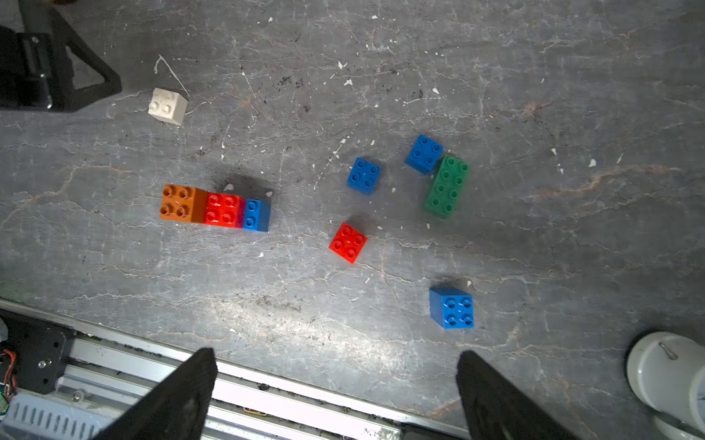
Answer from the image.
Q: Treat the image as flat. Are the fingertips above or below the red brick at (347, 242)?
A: In the image, the fingertips are below the red brick at (347, 242).
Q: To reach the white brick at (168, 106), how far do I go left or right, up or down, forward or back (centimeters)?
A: The move is 21.0cm left, 6.9cm up and 26.3cm forward.
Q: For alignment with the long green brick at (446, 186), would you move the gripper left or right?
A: Confirmed: right.
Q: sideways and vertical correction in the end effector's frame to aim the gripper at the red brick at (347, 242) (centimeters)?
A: The in-plane displacement from the gripper axis to the red brick at (347, 242) amounts to 0.6cm right and 5.1cm down.
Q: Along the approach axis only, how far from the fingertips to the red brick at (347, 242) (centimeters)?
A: 16.5cm more.
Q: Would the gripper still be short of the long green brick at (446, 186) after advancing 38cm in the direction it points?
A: no
